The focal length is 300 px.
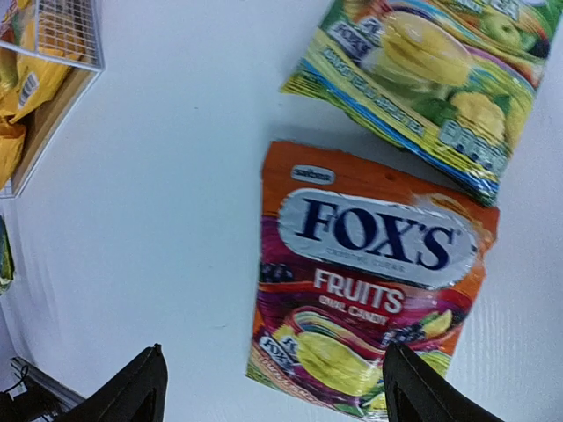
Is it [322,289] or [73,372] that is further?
[73,372]

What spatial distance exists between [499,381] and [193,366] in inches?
9.29

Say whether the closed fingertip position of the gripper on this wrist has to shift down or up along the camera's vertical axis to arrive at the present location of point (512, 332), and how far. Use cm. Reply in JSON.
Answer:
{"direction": "down", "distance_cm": 2.1}

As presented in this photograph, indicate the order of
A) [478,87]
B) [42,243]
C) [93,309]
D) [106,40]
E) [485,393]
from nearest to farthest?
1. [478,87]
2. [485,393]
3. [106,40]
4. [93,309]
5. [42,243]

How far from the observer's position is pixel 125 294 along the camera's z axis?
25.9 cm

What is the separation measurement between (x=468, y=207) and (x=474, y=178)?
0.015 meters

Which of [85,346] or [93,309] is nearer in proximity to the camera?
[93,309]

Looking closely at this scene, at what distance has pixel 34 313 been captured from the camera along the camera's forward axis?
386 millimetres

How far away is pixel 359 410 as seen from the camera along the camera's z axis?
0.466 ft

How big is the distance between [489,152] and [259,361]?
180 mm

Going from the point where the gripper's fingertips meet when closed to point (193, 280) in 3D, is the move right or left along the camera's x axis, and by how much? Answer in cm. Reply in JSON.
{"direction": "left", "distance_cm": 6.2}

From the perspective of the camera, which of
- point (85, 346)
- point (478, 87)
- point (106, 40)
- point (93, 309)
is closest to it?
point (478, 87)

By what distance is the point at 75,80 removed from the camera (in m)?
0.254

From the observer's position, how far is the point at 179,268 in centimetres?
22.6

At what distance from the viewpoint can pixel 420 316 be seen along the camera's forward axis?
0.124m

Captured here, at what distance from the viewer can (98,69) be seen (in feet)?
0.805

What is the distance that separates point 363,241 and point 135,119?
0.212 metres

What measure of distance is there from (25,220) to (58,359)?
231 mm

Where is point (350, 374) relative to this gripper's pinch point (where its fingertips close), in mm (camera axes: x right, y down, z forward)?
(40, 34, 47)

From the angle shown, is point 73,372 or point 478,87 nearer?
point 478,87

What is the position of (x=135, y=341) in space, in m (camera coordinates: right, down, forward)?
(-0.139, 0.130, 0.261)

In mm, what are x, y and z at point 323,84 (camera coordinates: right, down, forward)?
(25, -67, 149)

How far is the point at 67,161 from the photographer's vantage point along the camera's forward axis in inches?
11.41

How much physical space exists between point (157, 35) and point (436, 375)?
11.60 inches

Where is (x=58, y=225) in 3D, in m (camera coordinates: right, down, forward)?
(-0.269, 0.017, 0.309)

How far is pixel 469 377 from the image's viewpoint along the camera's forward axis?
144mm

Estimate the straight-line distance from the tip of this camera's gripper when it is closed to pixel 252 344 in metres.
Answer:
0.094
